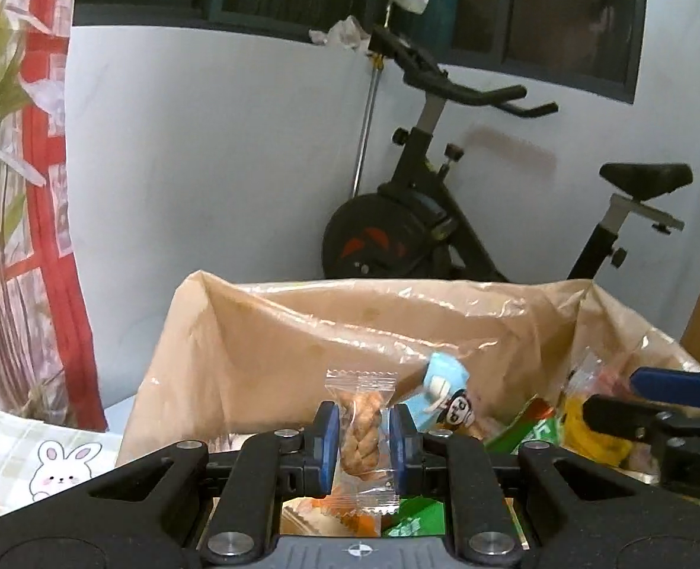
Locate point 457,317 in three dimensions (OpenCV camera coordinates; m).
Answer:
(0.073, 0.022, 0.293)

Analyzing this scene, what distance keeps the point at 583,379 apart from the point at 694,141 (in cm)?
111.0

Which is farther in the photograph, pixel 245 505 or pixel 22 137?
pixel 22 137

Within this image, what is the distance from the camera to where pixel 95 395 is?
2.267 ft

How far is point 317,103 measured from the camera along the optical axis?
1.369 metres

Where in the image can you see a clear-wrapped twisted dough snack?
[364,435]

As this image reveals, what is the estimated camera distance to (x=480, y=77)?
4.347 ft

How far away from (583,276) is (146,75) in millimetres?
1176

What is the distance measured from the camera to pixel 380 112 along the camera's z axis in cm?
156.9

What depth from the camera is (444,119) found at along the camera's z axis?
1.421 metres

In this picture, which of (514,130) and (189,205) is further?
(514,130)

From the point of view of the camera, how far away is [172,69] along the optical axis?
0.931m

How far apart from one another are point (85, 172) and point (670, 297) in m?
1.568

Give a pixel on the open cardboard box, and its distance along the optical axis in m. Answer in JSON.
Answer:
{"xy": [263, 347], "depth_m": 0.276}

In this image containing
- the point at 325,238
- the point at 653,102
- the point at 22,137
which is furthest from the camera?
the point at 325,238

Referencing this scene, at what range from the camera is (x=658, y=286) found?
107.1cm

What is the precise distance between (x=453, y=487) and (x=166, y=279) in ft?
3.876

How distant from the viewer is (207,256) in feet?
4.016

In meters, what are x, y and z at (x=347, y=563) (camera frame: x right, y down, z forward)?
(-0.001, 0.040, 0.054)
